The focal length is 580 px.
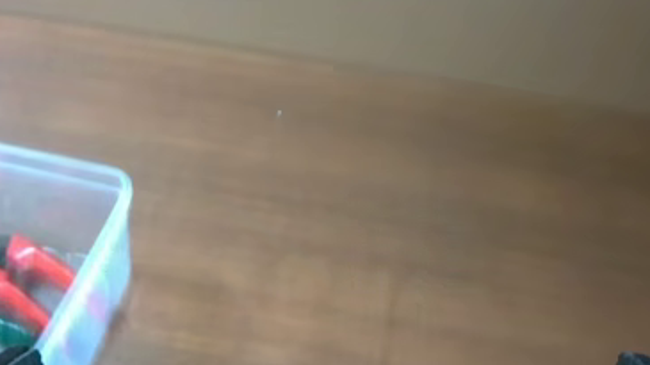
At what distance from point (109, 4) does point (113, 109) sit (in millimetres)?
162

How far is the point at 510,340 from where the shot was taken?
452mm

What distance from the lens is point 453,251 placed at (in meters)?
0.507

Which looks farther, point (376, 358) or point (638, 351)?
point (638, 351)

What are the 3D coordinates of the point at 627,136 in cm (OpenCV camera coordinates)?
(34.9, -5.3, 65.9)

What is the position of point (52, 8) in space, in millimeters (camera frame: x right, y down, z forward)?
(-323, -207, 679)

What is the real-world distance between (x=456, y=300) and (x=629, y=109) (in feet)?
1.278

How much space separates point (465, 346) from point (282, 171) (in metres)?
0.228

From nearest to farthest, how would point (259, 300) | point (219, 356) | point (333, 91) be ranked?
1. point (219, 356)
2. point (259, 300)
3. point (333, 91)

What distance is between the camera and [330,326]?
44.2cm

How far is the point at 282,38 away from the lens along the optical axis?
67.5 cm

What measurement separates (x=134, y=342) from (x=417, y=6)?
1.462ft

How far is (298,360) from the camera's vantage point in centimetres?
42.0

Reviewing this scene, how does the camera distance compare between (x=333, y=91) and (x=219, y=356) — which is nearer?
(x=219, y=356)

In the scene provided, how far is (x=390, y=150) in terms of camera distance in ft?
1.947

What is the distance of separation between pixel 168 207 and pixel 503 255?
0.297m

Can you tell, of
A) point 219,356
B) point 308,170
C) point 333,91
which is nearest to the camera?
point 219,356

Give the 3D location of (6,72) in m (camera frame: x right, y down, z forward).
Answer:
(-0.338, -0.117, 0.608)

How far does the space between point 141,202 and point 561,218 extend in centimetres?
39.1

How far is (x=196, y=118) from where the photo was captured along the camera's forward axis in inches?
23.29

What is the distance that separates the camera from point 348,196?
539 millimetres

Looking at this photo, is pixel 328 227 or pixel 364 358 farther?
pixel 328 227

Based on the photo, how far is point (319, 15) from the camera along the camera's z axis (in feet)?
2.133
